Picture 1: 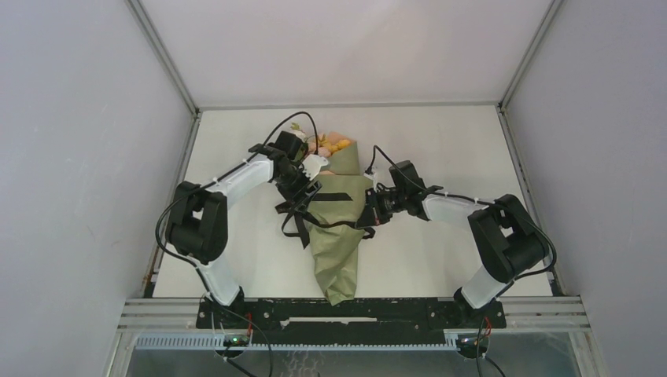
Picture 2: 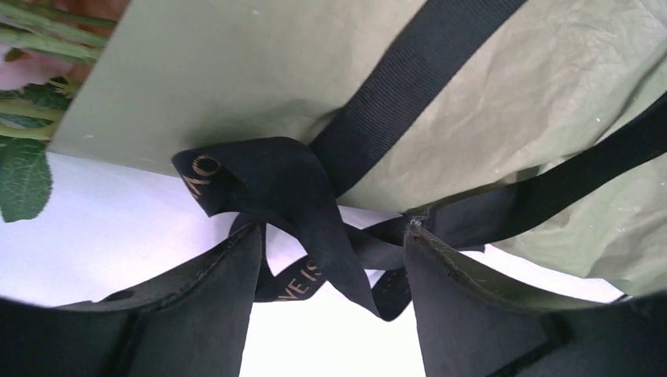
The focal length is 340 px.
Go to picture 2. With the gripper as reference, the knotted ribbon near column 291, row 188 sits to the left.
